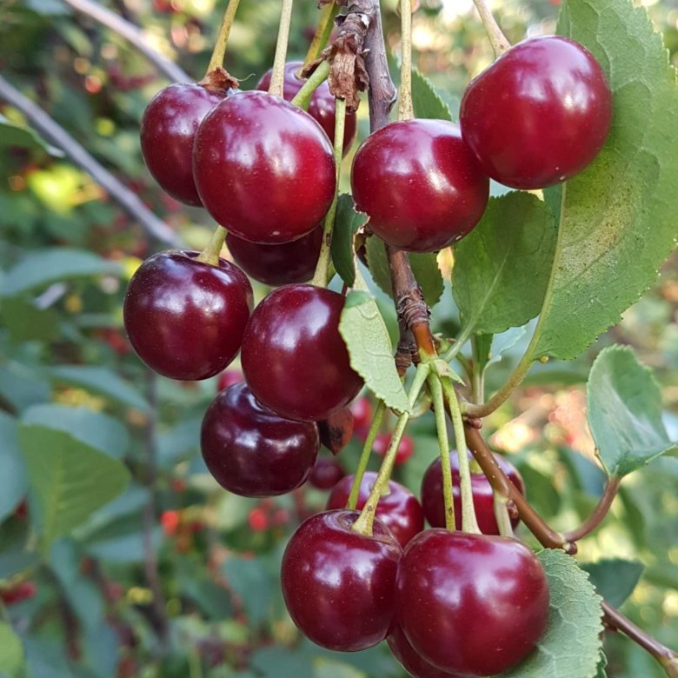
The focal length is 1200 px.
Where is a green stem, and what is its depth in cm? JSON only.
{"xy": [332, 212], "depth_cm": 15.9}
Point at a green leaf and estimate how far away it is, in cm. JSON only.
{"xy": [504, 264], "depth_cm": 17.2}
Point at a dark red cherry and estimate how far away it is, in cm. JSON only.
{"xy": [538, 112], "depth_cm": 14.3}
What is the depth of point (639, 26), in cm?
15.0
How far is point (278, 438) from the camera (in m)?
0.173
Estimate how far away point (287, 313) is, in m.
0.151
